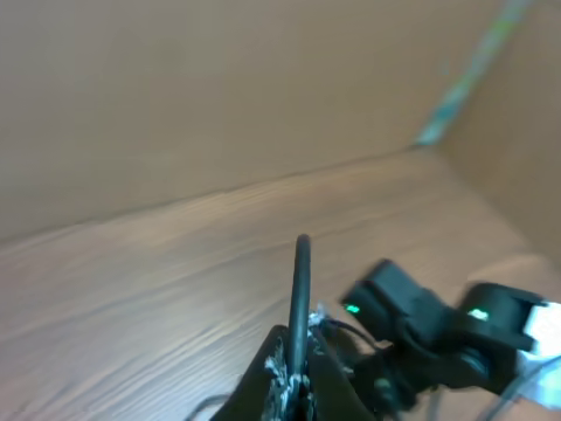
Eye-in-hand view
Ranking point (15, 156) and point (379, 177) by depth, the farther comes out as point (379, 177).
Between point (209, 156) and point (239, 368), the one more in the foreground is point (239, 368).
As far as I can tell, point (478, 273) is 0.79m from the camera.
Seen from the camera, point (312, 188) lies at a depth of 0.85m.
distance from point (379, 177) to point (428, 232) is roughly 0.19m
